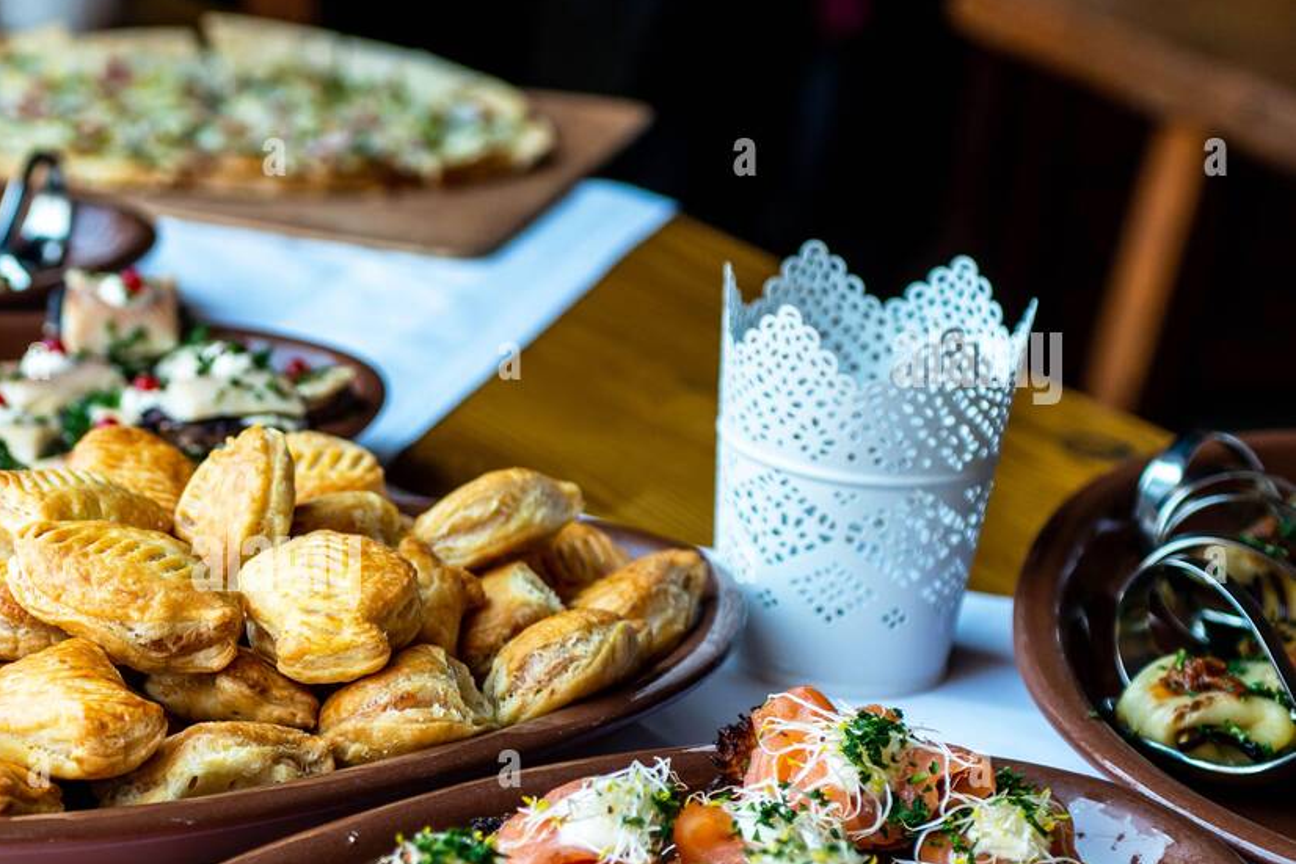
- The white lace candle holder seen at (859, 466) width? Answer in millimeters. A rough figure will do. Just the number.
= 92
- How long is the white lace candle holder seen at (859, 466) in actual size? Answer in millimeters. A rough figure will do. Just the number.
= 133
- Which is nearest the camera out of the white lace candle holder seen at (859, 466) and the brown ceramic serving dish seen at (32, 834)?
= brown ceramic serving dish
